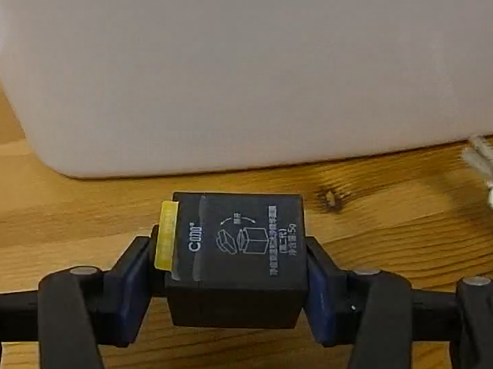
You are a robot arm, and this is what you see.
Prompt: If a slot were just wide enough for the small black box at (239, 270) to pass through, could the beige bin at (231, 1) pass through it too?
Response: No

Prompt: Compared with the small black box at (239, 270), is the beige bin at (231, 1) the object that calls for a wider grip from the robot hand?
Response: Yes

